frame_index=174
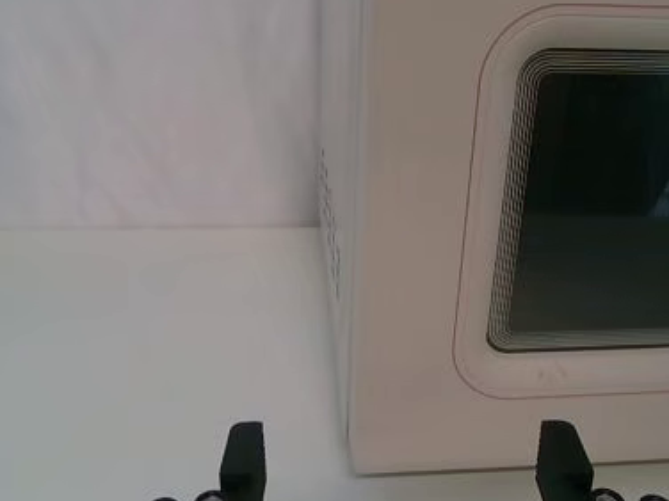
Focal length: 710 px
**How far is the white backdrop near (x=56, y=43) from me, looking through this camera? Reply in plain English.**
About 50.2cm from the camera.

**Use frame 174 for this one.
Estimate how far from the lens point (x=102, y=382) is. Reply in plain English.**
39.0cm from the camera.

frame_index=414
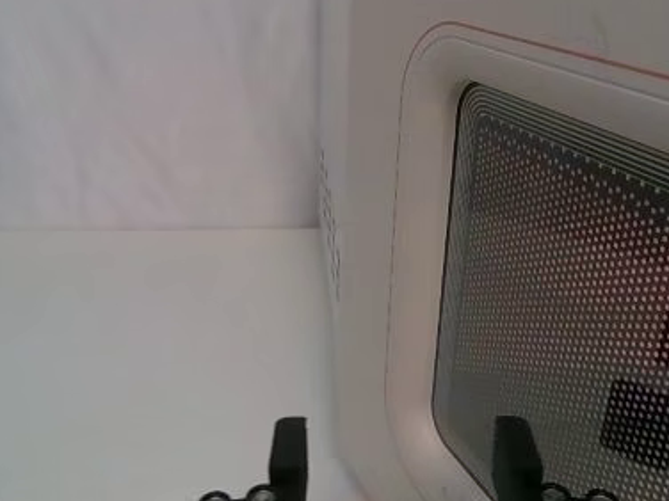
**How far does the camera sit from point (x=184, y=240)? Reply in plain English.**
Around 55.2cm.

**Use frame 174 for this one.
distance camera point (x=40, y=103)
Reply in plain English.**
Depth: 52.1cm.

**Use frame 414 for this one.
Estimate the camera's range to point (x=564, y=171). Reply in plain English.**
The camera is 17.6cm from point (x=564, y=171).

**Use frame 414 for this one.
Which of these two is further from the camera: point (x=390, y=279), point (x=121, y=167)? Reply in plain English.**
Point (x=121, y=167) sits farther back.

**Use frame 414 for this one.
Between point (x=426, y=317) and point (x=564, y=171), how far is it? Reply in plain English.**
I'd say 9.7cm.

